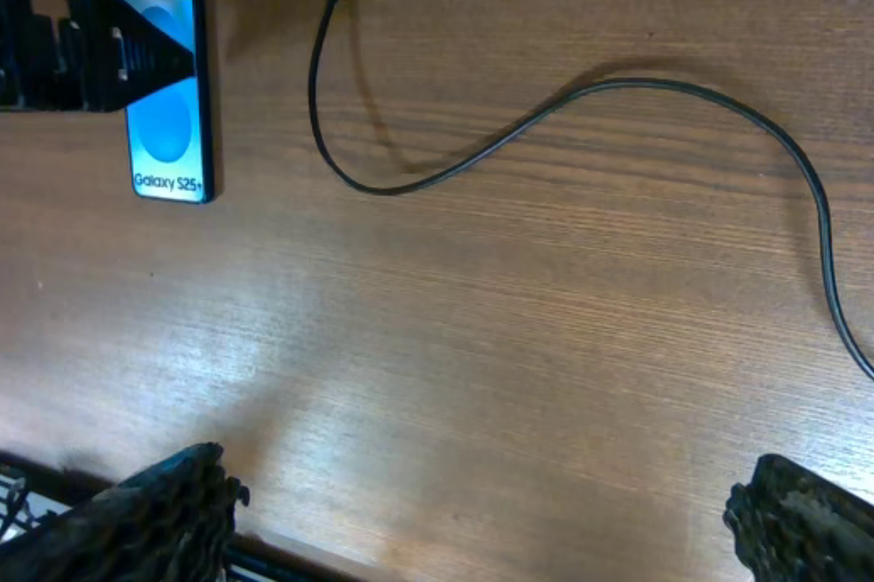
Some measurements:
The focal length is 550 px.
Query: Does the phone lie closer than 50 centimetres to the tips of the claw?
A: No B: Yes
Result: B
